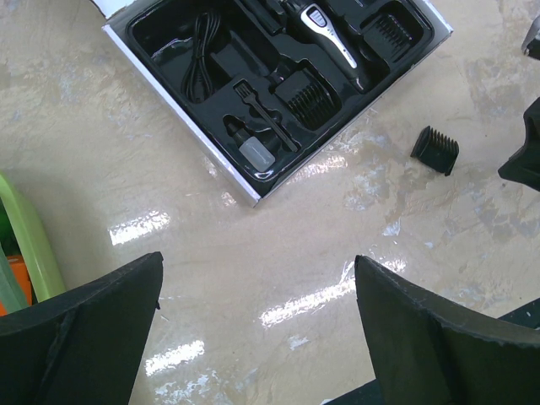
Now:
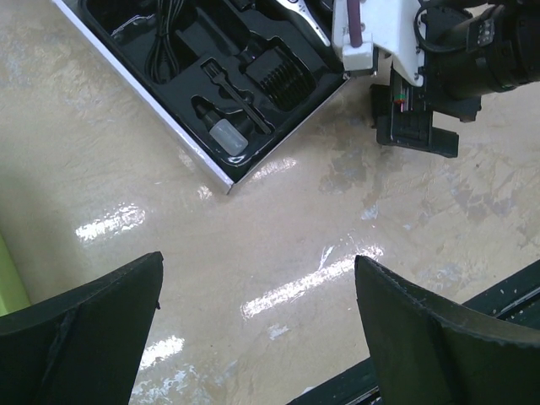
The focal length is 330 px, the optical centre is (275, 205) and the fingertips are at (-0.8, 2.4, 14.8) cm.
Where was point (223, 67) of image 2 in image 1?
[253, 88]
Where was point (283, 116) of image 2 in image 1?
[309, 134]
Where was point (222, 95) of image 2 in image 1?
[252, 114]
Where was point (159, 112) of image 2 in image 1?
[193, 129]
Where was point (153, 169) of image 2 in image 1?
[185, 182]
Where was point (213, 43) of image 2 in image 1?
[245, 64]
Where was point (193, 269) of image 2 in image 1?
[219, 278]
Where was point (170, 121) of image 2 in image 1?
[202, 137]
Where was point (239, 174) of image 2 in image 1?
[265, 189]
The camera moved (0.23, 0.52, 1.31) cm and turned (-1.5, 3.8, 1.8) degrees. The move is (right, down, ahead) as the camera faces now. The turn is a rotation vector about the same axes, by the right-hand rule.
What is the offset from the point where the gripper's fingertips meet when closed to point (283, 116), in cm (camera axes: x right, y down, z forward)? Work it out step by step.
Same point in image 1: (309, 134)
Lens distortion: small
Without the rotation = (309, 134) rotated by (1.5, -3.8, -1.8) degrees = (285, 125)
Shift in y = 125 − 116 = 9 px, too small to triangulate
Depth by eye ≈ 29.4 cm
Right of the camera = (x − centre x) × depth ÷ focal length = (283 − 275) × 29.4 ÷ 330 = 0.7 cm
Down from the camera = (y − centre y) × depth ÷ focal length = (116 − 205) × 29.4 ÷ 330 = -7.9 cm
Offset = (right, down, depth) − fingertips = (0.7, -7.9, 29.4) − (-0.8, 2.4, 14.8) = (1.5, -10.3, 14.6) cm
Would closing now pinch that exact spot? no
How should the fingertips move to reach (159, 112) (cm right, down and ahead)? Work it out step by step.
Same point in image 1: (193, 129)
Lens distortion: small
Without the rotation = (193, 129) rotated by (1.5, -3.8, -1.8) degrees = (166, 121)
Shift in y = 121 − 112 = 9 px, too small to triangulate
Depth by eye ≈ 26.4 cm
Right of the camera = (x − centre x) × depth ÷ focal length = (159 − 275) × 26.4 ÷ 330 = -9.3 cm
Down from the camera = (y − centre y) × depth ÷ focal length = (112 − 205) × 26.4 ÷ 330 = -7.4 cm
Offset = (right, down, depth) − fingertips = (-9.3, -7.4, 26.4) − (-0.8, 2.4, 14.8) = (-8.5, -9.8, 11.6) cm
Would closing now pinch that exact spot? no
